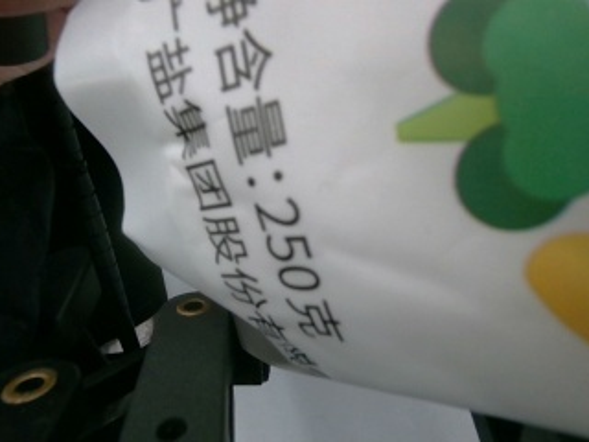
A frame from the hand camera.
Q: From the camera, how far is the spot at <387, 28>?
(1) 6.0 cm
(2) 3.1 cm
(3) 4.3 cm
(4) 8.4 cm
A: 3
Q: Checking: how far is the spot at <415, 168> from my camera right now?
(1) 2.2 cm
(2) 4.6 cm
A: 2
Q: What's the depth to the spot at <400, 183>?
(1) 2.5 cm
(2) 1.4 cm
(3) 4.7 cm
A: 3
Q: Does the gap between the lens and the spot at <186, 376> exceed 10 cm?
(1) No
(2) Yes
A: 1
